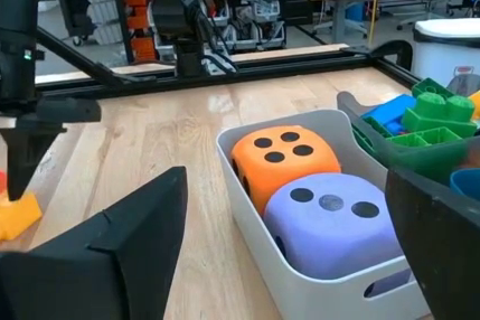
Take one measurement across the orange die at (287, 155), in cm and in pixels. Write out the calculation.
Actual size ≈ 8.1 cm
Opposite edges: (241, 182), (321, 137)
Apparent size = √((321 - 241)² + (182 - 137)²) = 92 px
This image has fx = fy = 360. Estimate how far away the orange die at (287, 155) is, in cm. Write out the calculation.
Depth = focal length · actual size / apparent size = 360 · 8.1 / 92 = 31.7 cm
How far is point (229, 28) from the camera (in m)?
2.330
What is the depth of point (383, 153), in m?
0.327
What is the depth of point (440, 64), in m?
2.002
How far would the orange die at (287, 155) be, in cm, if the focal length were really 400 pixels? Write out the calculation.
Depth = focal length · actual size / apparent size = 400 · 8.1 / 92 = 35.2 cm
